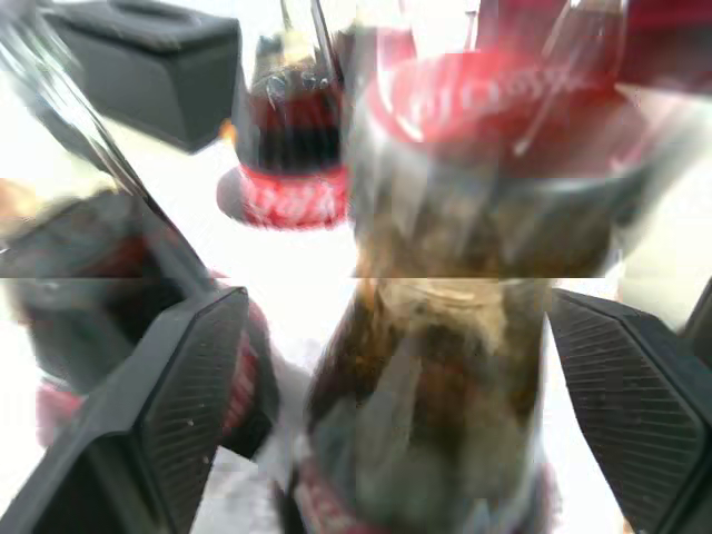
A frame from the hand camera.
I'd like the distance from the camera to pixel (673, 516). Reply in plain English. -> Relative to the camera, pixel (673, 516) sits at a depth of 6.3cm.
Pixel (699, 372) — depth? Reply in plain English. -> From the lens, pixel (699, 372) is about 6.5cm away.
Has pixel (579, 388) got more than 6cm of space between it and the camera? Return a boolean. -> True
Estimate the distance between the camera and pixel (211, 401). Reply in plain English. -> In camera coordinates, pixel (211, 401) has a depth of 7.9cm.
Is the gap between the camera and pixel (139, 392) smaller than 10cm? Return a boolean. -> True
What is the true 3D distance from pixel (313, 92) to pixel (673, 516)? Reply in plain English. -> The distance separating pixel (313, 92) and pixel (673, 516) is roughly 15.5cm.
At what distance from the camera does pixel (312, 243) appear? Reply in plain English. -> The scene depth at pixel (312, 243) is 17.9cm.
